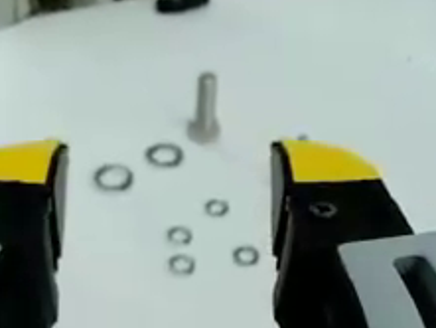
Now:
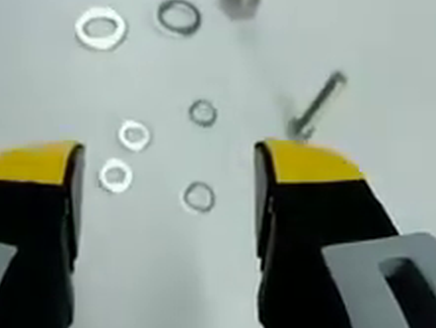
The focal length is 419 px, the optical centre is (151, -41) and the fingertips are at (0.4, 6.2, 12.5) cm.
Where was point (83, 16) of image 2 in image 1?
[91, 173]
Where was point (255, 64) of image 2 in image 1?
[234, 170]
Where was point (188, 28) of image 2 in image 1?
[174, 160]
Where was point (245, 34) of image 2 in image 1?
[218, 152]
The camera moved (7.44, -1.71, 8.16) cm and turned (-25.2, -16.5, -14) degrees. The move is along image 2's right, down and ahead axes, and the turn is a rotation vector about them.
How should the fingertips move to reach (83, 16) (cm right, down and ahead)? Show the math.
Match in image 1: (91, 173)
Lens distortion: too large to triangulate
Depth by eye: about 29.0 cm
Right of the camera = (x - centre x) * depth / focal length = (83 - 151) * 29.0 / 419 = -4.7 cm
Down from the camera = (y - centre y) * depth / focal length = (16 - (-41)) * 29.0 / 419 = 3.9 cm
Offset = (right, down, depth) - fingertips = (-4.7, 3.9, 29.0) - (0.4, 6.2, 12.5) = (-5.1, -2.3, 16.5) cm
Between the fingers? no
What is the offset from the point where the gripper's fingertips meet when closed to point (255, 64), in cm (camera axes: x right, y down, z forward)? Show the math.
Match in image 1: (234, 170)
Lens distortion: large, but it mostly cancels out here
Without the rotation = (234, 170) rotated by (25.2, 16.5, 14) degrees = (320, 6)
Disparity in x = 320 - 255 = 65 px
Pixels from centre = 320 - 151 = 169 px
Depth = (focal length * move right - pixels from centre * move ahead) / disparity = (419 * 7.44 - 169 * 8.16) / 65 = (3117.36 - 1379.04) / 65 = 1738.32 / 65 = 26.7 cm
Right of the camera: about 6.9 cm
Down from the camera: about 7.0 cm
Offset = (right, down, depth) - fingertips = (6.9, 7.0, 26.7) - (0.4, 6.2, 12.5) = (6.5, 0.8, 14.2) cm
Between the fingers? no
